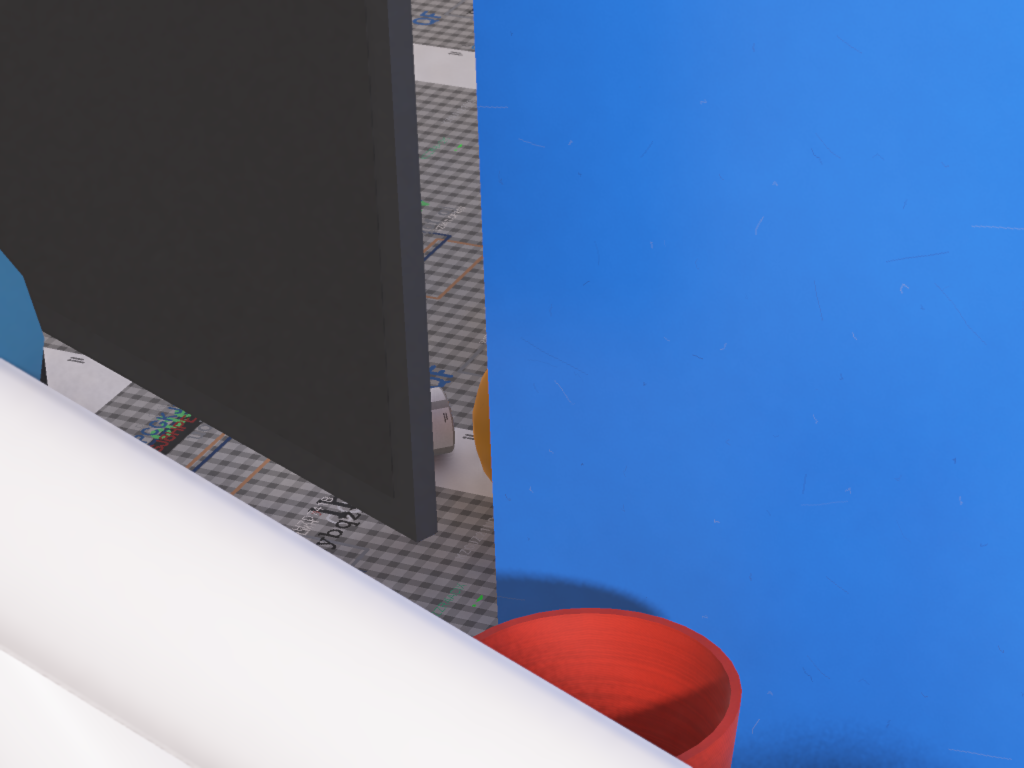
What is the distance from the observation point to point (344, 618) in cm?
59.3

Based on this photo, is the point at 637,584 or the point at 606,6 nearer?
the point at 606,6

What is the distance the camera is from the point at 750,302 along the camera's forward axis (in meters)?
0.860

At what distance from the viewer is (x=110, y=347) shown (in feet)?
3.154

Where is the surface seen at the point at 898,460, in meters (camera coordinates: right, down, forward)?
(0.110, 0.022, 0.854)

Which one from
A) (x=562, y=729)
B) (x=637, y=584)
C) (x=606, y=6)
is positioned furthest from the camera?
(x=637, y=584)

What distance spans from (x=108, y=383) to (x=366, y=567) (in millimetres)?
188

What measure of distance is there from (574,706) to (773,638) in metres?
0.317

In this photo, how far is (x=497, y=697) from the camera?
1.931ft

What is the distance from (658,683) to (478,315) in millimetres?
424

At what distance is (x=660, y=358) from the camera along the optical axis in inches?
34.94

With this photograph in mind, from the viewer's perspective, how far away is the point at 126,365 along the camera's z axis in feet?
3.142

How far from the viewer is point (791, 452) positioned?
874 millimetres

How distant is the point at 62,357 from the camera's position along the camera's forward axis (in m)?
1.259

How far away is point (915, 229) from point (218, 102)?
203 millimetres

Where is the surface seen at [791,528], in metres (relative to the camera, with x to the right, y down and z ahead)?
(0.082, 0.043, 0.886)

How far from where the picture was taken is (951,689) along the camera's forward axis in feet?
2.877

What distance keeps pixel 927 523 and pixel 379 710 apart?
0.310m

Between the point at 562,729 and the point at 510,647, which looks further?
the point at 510,647

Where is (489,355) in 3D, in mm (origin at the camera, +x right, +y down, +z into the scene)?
(-7, -9, 926)

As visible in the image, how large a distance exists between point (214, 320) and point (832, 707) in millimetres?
219

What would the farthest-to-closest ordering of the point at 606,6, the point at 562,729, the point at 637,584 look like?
the point at 637,584 → the point at 606,6 → the point at 562,729

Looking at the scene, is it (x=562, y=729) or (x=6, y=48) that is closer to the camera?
(x=562, y=729)
